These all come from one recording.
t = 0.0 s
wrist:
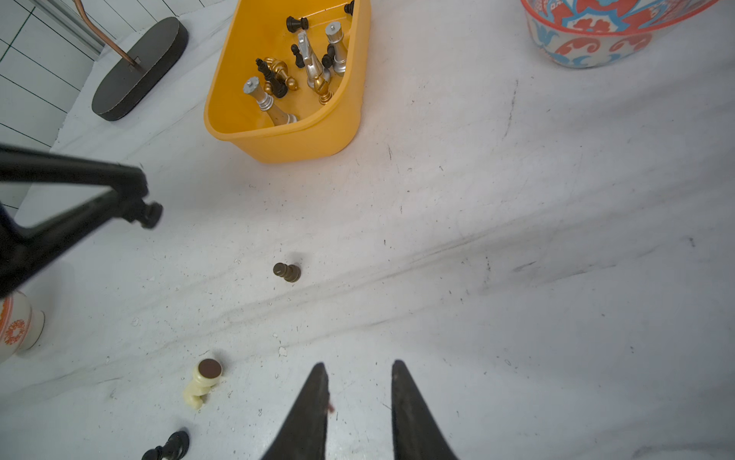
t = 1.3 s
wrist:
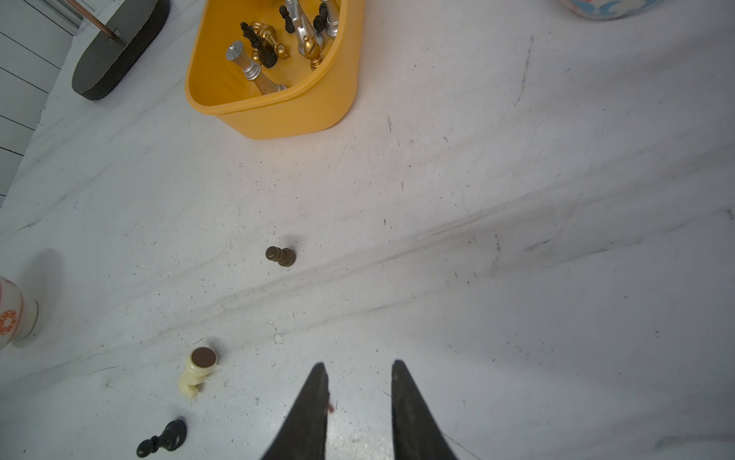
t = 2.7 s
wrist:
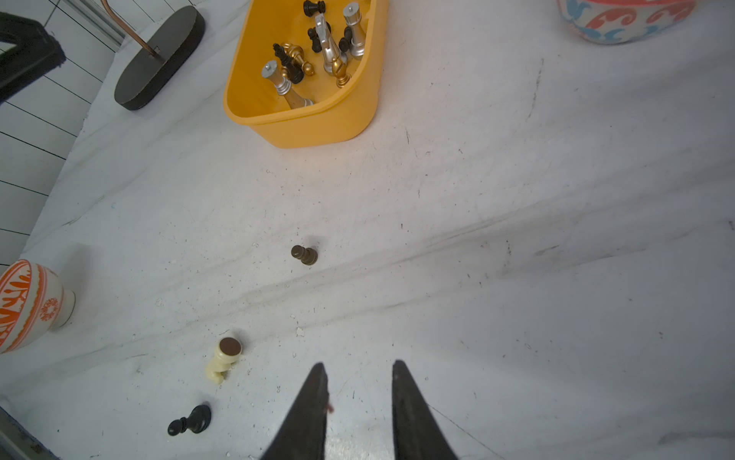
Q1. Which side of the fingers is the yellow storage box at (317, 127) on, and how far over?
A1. 4.0 centimetres to the left, more or less.

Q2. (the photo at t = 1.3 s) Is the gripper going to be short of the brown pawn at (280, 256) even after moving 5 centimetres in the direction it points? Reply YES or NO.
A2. YES

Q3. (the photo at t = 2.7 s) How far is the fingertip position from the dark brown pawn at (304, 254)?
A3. roughly 15.2 centimetres

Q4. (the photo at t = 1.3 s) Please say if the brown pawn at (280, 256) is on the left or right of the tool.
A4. The brown pawn at (280, 256)? left.

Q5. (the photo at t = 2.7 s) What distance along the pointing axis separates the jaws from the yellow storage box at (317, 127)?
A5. 19.8 centimetres along the approach axis.

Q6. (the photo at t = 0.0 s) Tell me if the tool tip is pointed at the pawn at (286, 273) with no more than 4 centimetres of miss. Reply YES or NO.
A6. NO

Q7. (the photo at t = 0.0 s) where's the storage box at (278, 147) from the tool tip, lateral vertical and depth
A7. It's 7.8 centimetres to the left, 4.3 centimetres up and 19.4 centimetres forward.

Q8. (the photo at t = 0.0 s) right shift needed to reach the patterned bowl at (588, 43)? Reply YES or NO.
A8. YES

